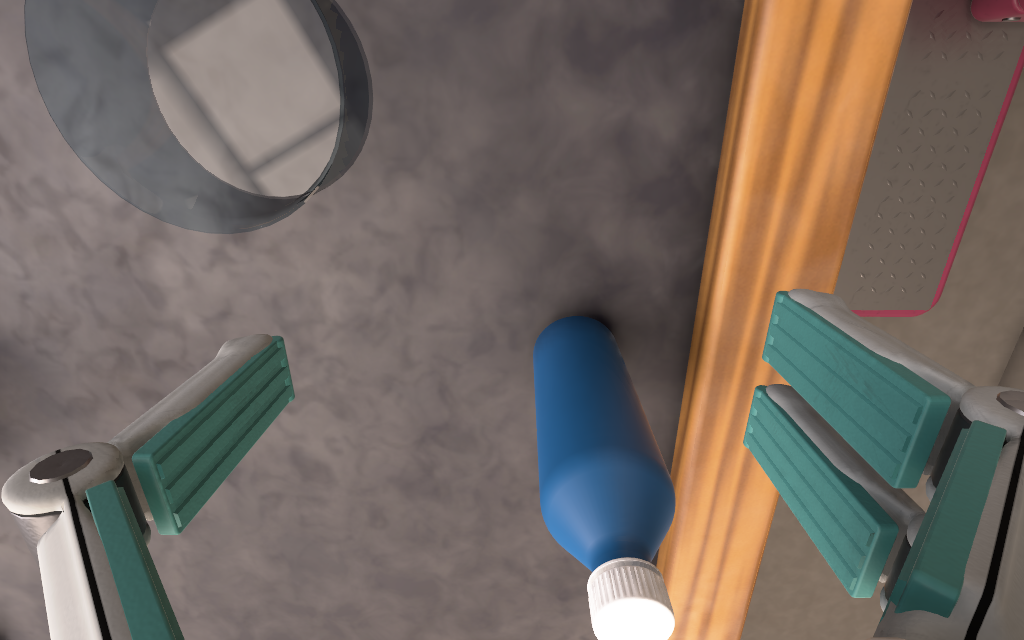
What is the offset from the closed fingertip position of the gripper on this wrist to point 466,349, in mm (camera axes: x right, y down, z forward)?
(-37, 10, 255)

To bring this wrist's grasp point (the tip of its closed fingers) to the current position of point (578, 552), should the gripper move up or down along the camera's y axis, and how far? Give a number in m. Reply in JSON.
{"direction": "down", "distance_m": 0.087}

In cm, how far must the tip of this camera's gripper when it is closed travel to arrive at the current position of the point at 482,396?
27.7

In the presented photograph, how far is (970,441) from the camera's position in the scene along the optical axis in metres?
0.07

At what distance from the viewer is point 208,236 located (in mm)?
353

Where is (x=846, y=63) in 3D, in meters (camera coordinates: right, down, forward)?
(0.182, -0.140, 0.273)

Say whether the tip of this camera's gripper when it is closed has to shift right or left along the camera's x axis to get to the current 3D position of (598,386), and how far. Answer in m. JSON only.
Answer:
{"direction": "right", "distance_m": 0.045}

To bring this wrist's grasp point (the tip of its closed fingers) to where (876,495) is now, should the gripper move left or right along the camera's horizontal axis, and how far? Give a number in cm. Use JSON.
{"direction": "right", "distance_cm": 6.6}

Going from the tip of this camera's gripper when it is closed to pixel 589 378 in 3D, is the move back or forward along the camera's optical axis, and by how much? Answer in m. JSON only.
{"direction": "forward", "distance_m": 0.154}

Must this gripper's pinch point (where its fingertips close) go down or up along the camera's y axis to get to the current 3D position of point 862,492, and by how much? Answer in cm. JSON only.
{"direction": "down", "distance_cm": 2.0}

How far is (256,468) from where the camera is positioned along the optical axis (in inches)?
17.07

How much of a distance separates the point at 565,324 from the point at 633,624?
8.09 inches

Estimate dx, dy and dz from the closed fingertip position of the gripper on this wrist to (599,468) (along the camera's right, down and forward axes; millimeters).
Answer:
(36, 53, 90)

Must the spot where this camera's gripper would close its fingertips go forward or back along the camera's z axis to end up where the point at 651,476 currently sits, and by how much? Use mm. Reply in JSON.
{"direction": "forward", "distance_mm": 91}

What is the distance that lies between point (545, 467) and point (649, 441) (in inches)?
2.05

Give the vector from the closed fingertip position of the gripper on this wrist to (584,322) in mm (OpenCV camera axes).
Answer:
(49, -11, 227)

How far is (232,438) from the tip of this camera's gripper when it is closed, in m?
0.07

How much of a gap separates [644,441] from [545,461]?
1.92 inches

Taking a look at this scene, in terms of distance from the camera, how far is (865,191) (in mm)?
877

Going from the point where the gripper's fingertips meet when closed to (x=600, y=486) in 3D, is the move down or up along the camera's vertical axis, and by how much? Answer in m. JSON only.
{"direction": "down", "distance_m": 0.059}
